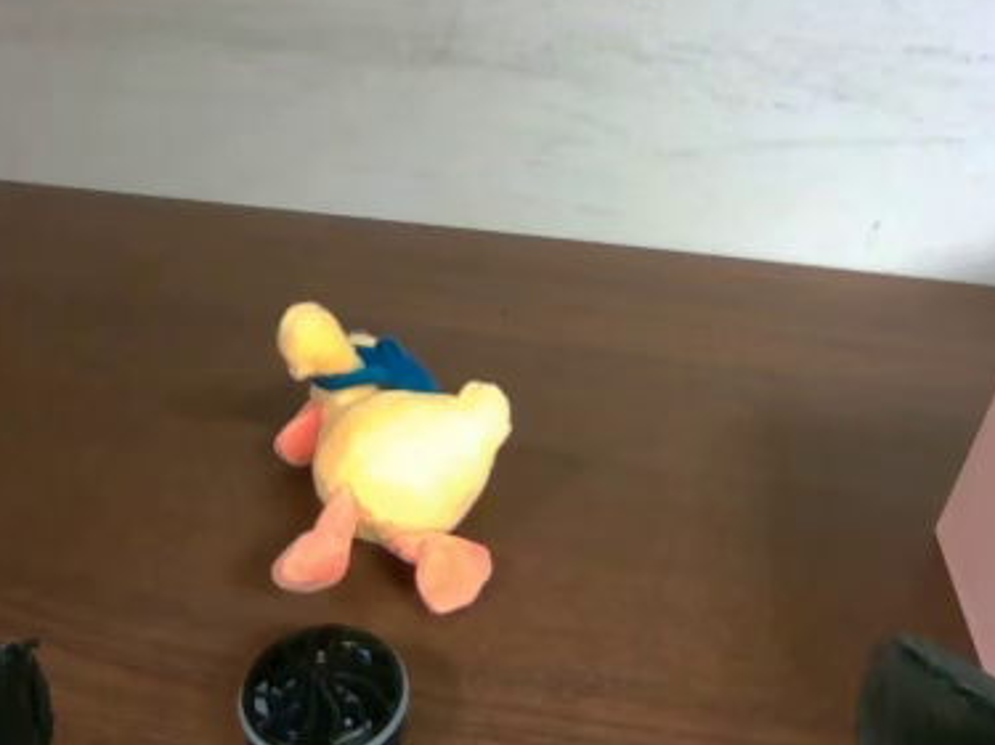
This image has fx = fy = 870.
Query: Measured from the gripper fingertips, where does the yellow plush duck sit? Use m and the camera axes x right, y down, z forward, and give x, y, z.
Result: (-0.024, -0.011, 0.227)
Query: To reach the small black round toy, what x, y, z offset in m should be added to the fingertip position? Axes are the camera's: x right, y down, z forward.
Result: (-0.040, 0.062, 0.164)
